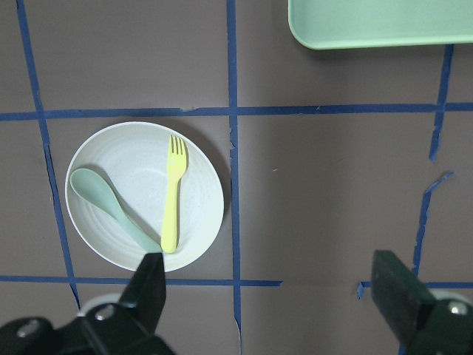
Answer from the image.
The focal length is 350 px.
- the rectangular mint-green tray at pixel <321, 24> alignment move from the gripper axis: 67 millimetres to the right / 154 millimetres up
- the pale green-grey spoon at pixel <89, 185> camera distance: 430 millimetres
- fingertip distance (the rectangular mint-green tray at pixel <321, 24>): 301 millimetres
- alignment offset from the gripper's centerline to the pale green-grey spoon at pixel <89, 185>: 208 millimetres to the left / 28 millimetres down
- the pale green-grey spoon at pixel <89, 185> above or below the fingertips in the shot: above
